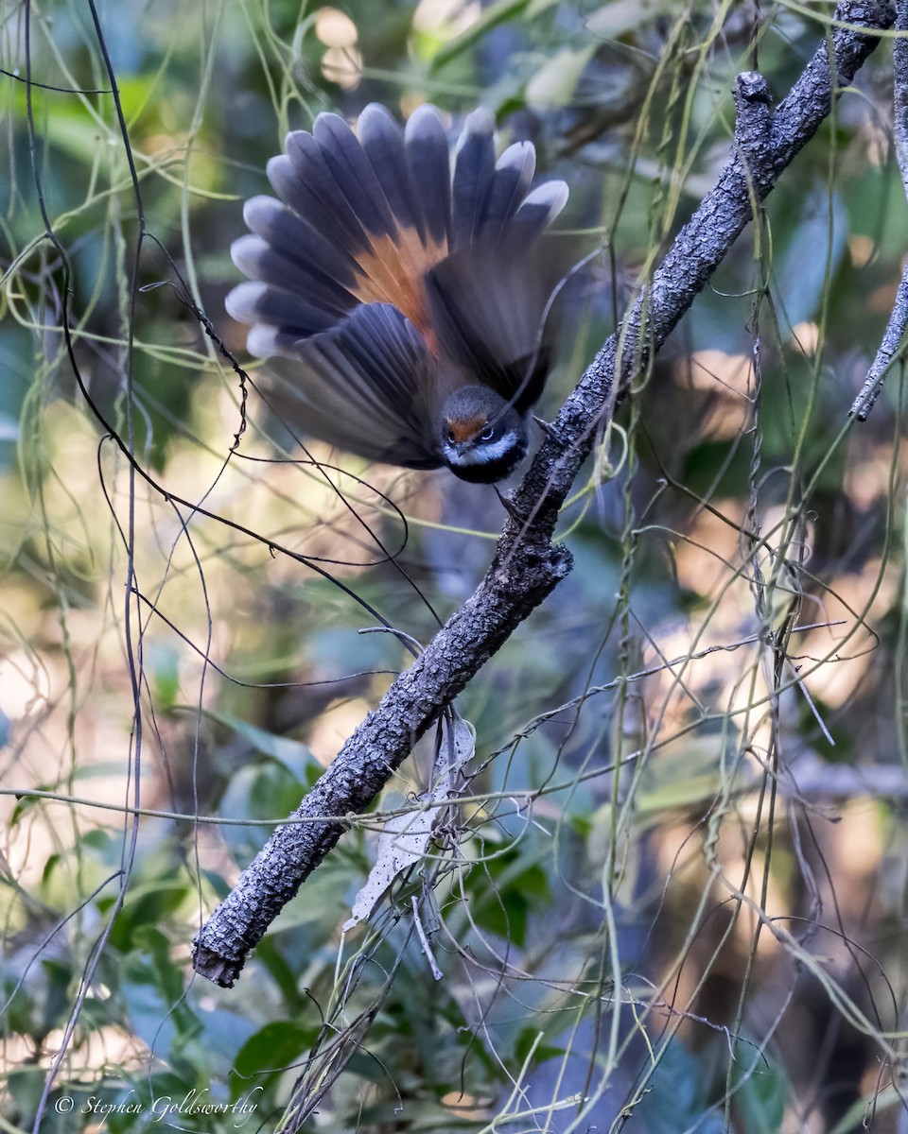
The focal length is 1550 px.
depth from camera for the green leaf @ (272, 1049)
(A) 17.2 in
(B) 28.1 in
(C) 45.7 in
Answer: (A)
